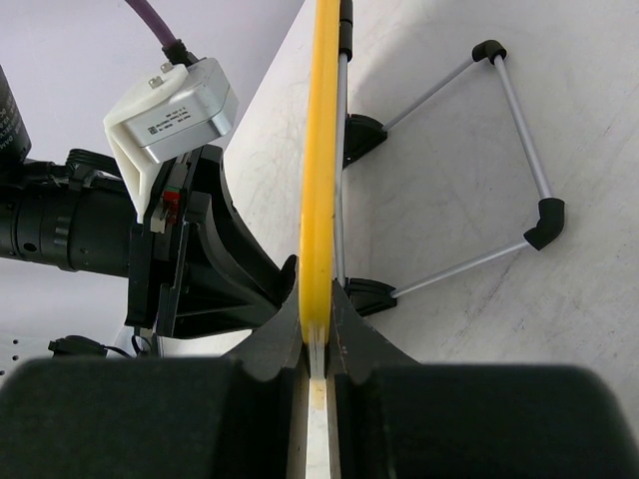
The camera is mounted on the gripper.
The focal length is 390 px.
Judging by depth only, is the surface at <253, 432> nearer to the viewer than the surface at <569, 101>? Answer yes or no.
yes
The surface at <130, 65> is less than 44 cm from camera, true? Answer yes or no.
no
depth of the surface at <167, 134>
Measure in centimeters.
Roughly 16.1 cm.
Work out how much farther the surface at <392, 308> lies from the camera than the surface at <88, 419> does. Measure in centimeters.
The gap is 22.5 cm.
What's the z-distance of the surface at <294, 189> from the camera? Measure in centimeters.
Somewhere near 43.2 cm.
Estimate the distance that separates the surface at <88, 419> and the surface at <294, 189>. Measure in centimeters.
Estimated: 40.9 cm.
